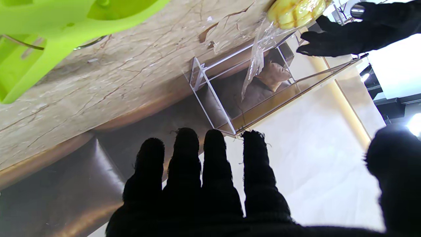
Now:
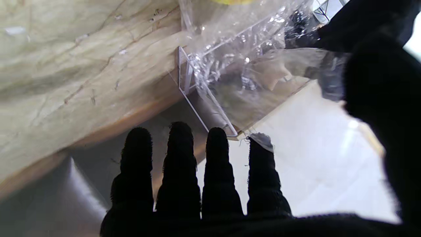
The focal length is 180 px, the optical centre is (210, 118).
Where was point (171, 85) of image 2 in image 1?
[184, 82]
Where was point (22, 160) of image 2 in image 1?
[61, 137]
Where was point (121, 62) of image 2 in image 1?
[149, 71]
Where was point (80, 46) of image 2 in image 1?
[125, 64]
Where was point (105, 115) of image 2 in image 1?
[127, 106]
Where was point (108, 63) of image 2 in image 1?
[140, 72]
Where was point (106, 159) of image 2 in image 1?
[124, 142]
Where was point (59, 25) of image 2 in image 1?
[118, 55]
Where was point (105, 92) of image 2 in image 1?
[132, 90]
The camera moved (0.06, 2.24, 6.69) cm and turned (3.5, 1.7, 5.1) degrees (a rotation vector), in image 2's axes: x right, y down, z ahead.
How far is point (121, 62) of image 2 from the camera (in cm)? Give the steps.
Same point in image 1: (149, 71)
Lens distortion: small
Corrected for the turn = (149, 71) rotated by (-3.5, -1.7, -5.1) degrees = (140, 88)
Disparity in y = 88 - 62 = 26 px
Pixels from centre = 88 - 118 = -30 px
Depth = (focal length · move down - pixels from centre · move ahead) / disparity = (180 · 2.24 - (-30) · 6.69) / 26 = (403.2 - (-200.7)) / 26 = 603.9 / 26 = 23.2 cm
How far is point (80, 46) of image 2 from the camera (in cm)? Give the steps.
Same point in image 1: (125, 64)
Lens distortion: small
Corrected for the turn = (125, 64) rotated by (-3.5, -1.7, -5.1) degrees = (116, 83)
Disparity in y = 83 - 46 = 37 px
Pixels from centre = 83 - 118 = -35 px
Depth = (focal length · move down - pixels from centre · move ahead) / disparity = (180 · 2.24 - (-35) · 6.69) / 37 = (403.2 - (-234.15)) / 37 = 637.35 / 37 = 17.2 cm
